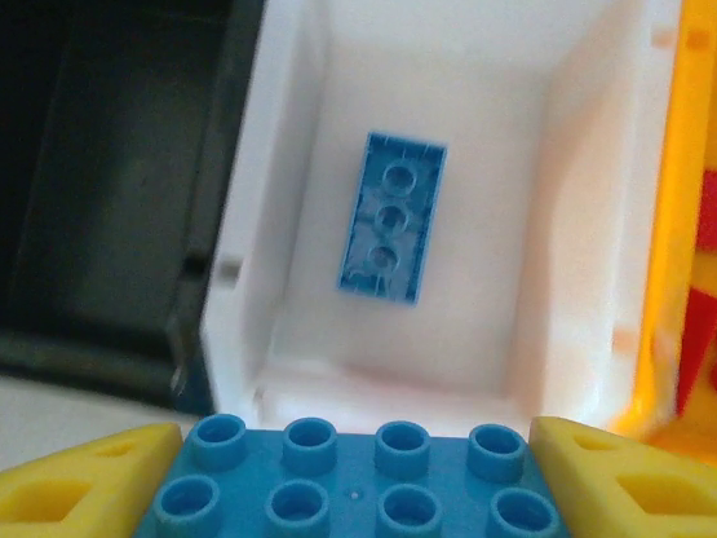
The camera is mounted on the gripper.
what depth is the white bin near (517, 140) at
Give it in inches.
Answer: About 8.8 in.
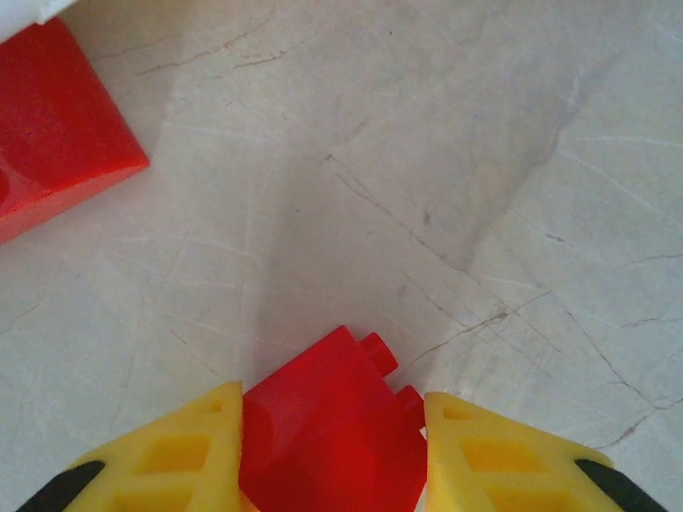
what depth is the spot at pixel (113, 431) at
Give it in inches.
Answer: About 3.7 in.
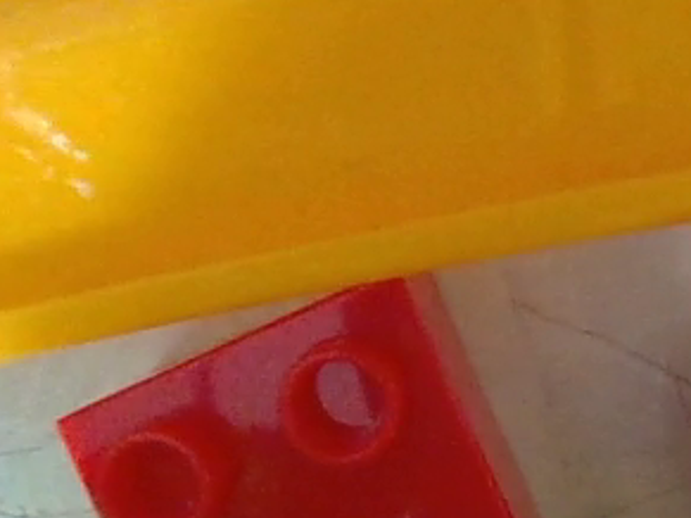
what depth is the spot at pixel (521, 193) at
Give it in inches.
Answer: About 2.3 in.
